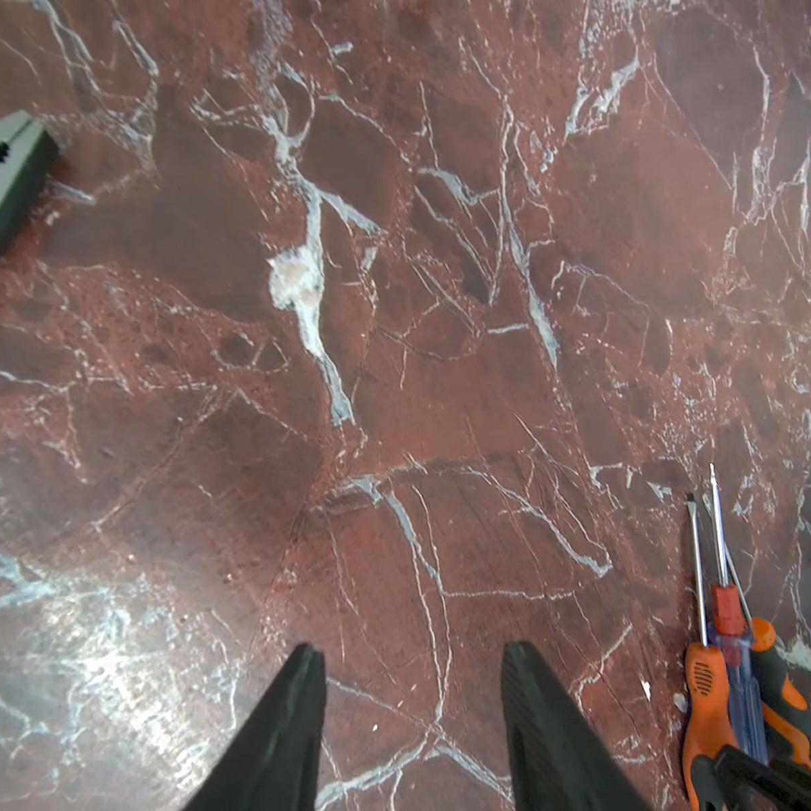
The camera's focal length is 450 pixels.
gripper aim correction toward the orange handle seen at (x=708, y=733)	15 cm right and 15 cm down.
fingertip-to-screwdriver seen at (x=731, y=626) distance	22 cm.
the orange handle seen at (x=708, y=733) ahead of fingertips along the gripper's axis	7 cm.
